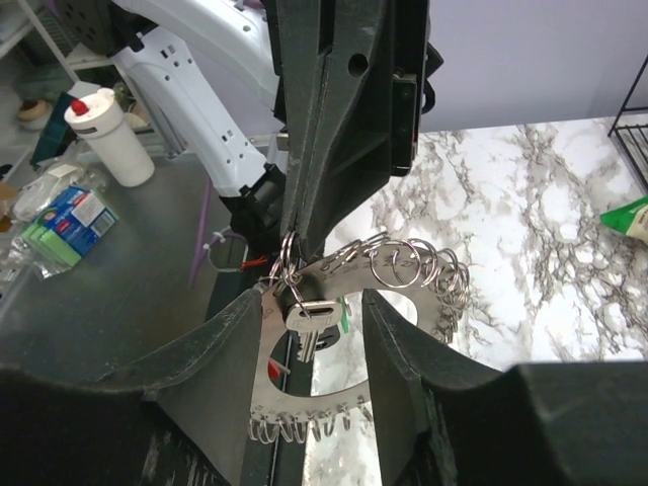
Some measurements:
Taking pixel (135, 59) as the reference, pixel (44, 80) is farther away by 2.06m.
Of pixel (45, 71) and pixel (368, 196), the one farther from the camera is pixel (45, 71).
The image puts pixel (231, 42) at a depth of 0.31m.
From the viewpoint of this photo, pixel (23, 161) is 2.10m away.
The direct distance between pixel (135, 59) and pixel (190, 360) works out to 0.41m.
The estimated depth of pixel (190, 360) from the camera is 0.08m.
